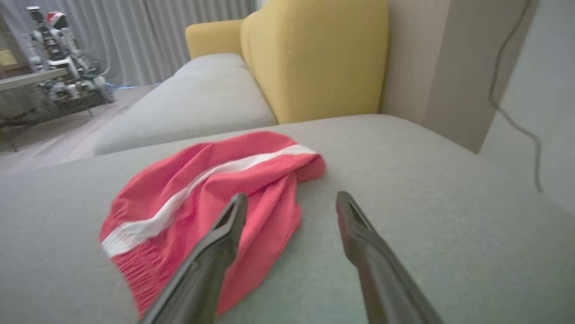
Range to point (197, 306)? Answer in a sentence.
Seen from the camera, point (197, 306) lies at a depth of 6.1 centimeters.
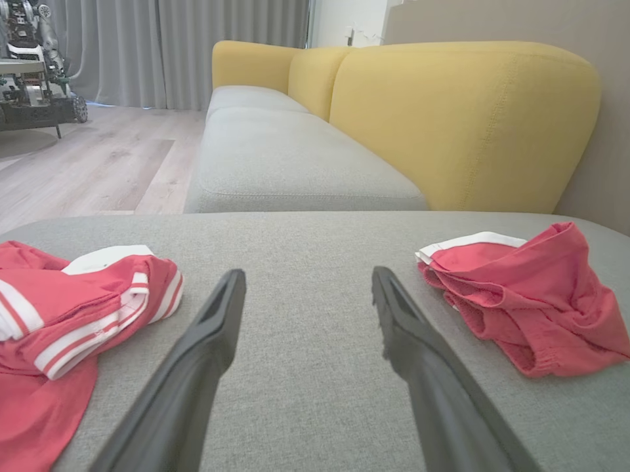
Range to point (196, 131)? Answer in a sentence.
Seen from the camera, point (196, 131) lies at a depth of 251.5 centimeters.
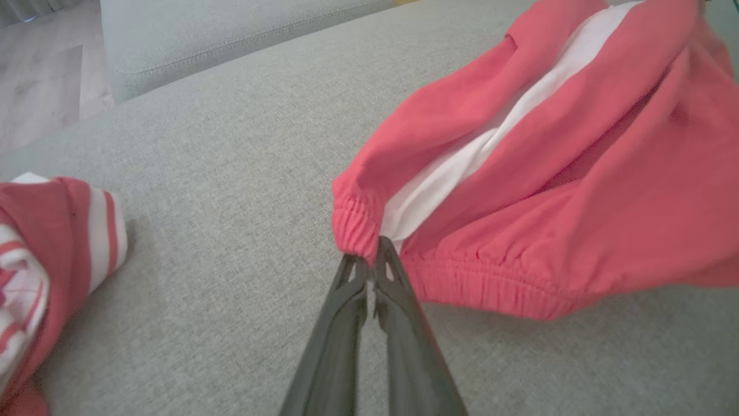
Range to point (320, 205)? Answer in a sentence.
Seen from the camera, point (320, 205) lies at a depth of 15.8 centimeters.
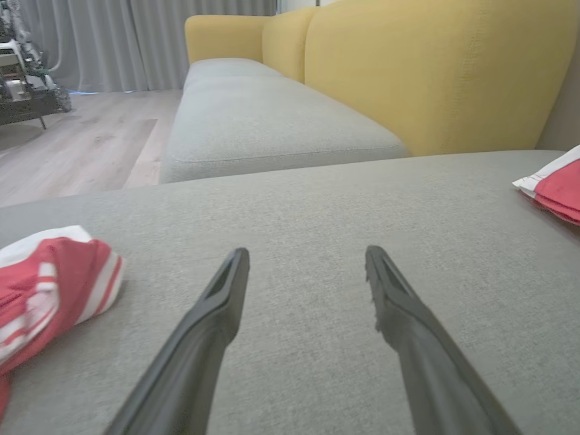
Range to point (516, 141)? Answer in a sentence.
Seen from the camera, point (516, 141) lies at a depth of 65.7 centimeters.
